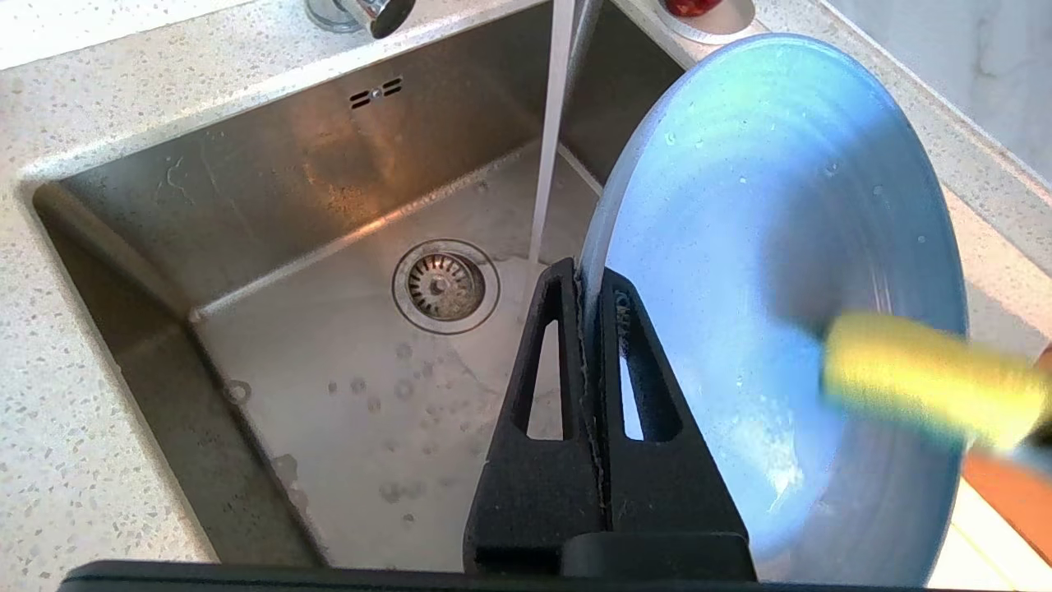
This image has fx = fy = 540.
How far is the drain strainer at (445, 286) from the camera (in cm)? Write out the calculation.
Real span: about 12.1 cm
Edge pixels: (392, 286), (499, 286)
Span in pixels = 499 - 392 = 107 px
Depth = focal length * real span / span in pixels = 540 * 12.1 / 107 = 61.1 cm
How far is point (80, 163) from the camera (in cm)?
37.2
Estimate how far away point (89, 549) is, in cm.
26.8
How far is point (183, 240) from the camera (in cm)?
48.0
